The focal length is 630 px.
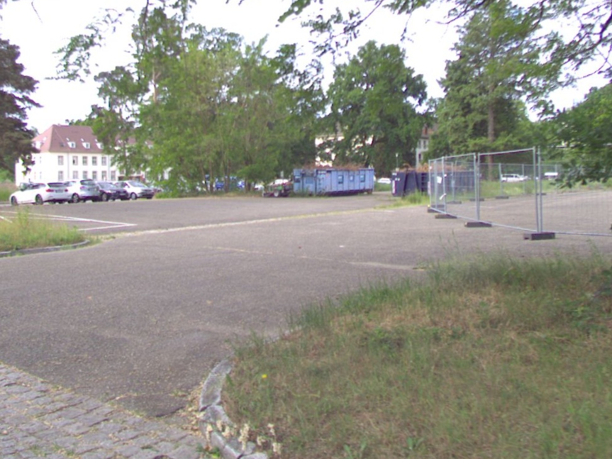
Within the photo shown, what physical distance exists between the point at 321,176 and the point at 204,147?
24.9ft

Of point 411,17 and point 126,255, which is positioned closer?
point 411,17

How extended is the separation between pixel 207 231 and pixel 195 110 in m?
27.0

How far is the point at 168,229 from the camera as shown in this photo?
1966 cm

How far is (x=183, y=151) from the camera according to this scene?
131 feet

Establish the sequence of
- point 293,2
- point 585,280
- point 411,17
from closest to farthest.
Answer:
point 293,2
point 411,17
point 585,280

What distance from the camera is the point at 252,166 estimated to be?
4046cm

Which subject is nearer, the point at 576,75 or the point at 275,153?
the point at 576,75

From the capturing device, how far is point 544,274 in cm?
719

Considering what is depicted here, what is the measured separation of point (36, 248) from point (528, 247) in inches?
408

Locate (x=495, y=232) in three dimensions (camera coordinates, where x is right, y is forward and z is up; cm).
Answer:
(479, 1651, -3)

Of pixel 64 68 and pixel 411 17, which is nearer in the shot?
pixel 64 68

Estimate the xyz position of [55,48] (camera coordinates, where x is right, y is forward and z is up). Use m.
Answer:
(-1.95, 4.64, 1.36)

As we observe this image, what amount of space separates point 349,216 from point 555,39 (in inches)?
634

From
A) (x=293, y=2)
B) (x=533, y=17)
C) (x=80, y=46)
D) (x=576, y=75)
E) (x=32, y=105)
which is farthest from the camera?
(x=32, y=105)

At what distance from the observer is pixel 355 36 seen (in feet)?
17.8

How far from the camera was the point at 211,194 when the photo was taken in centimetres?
4255

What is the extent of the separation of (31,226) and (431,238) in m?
9.51

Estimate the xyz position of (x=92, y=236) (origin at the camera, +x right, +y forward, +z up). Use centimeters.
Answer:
(-602, 1734, -21)

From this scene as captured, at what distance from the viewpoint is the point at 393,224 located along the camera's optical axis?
64.7ft

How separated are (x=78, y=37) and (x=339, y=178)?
119ft

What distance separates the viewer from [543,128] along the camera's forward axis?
277 inches

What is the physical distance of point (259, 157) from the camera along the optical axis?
39.9 m
